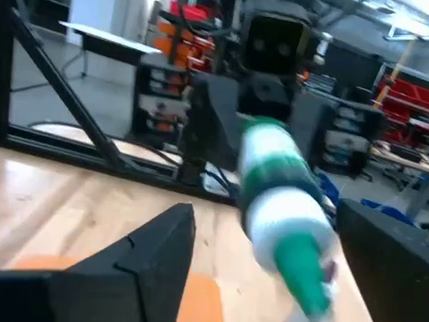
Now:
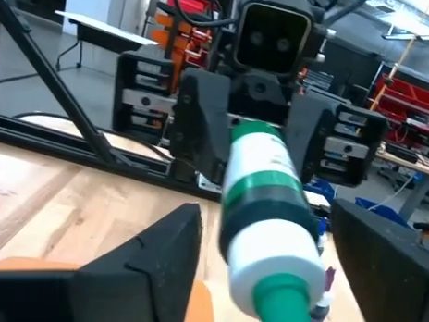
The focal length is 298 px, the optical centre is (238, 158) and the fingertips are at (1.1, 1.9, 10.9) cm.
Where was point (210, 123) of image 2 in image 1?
[222, 121]
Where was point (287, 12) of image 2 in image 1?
[285, 20]
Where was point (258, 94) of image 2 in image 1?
[263, 95]
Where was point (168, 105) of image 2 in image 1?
[182, 109]
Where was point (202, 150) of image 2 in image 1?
[215, 146]
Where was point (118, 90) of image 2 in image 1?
[136, 97]
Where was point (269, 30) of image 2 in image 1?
[271, 37]
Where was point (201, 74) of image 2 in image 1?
[211, 78]
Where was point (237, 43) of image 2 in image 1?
[242, 50]
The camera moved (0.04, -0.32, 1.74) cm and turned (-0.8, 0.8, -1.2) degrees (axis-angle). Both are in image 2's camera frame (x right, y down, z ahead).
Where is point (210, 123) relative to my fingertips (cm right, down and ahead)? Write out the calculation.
In image 1: (222, 121)
Lens distortion: small
With the camera's turn undone = (222, 121) rotated by (0.8, -0.8, 1.2) degrees = (219, 116)
Disparity in x = 219 - 210 = 9 px, too small to triangulate
Estimated depth ≈ 14.8 cm
Right of the camera = (x - centre x) * depth / focal length = (210 - 238) * 14.8 / 298 = -1.4 cm
Down from the camera = (y - centre y) * depth / focal length = (123 - 158) * 14.8 / 298 = -1.7 cm
From the fingertips = (right, down, depth) - fingertips = (-1.4, -1.7, 14.8) - (1.1, 1.9, 10.9) = (-2.5, -3.6, 3.9) cm
Between the fingers? no
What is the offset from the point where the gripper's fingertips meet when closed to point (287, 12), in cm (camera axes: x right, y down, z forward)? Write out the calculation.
In image 1: (285, 20)
Lens distortion: small
With the camera's turn undone = (285, 20) rotated by (0.8, -0.8, 1.2) degrees = (284, 16)
Disparity in y = 16 - 12 = 4 px, too small to triangulate
Estimated depth ≈ 18.6 cm
Right of the camera = (x - centre x) * depth / focal length = (287 - 238) * 18.6 / 298 = 3.1 cm
Down from the camera = (y - centre y) * depth / focal length = (12 - 158) * 18.6 / 298 = -9.1 cm
From the fingertips = (right, down, depth) - fingertips = (3.1, -9.1, 18.6) - (1.1, 1.9, 10.9) = (2.0, -11.0, 7.7) cm
Between the fingers? no
